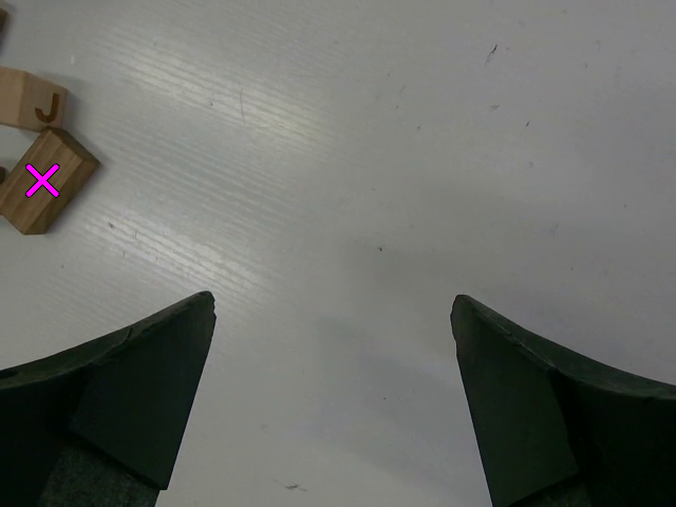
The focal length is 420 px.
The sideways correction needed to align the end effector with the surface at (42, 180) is 17.1 cm to the left.
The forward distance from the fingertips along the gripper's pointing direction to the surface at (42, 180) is 10.1 cm.
